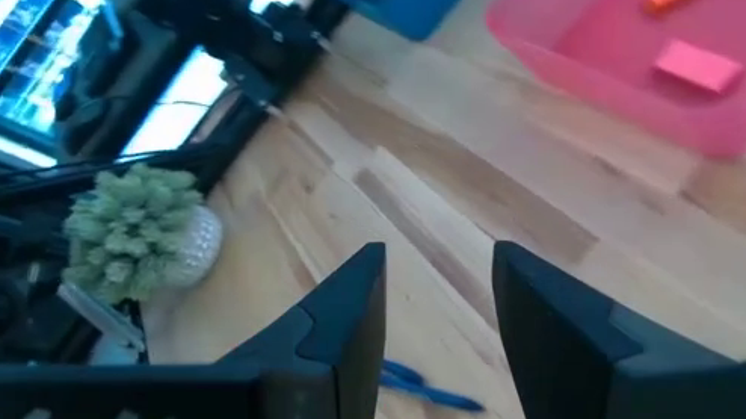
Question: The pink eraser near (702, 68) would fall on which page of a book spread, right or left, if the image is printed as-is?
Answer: right

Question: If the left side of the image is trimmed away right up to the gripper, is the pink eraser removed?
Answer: no

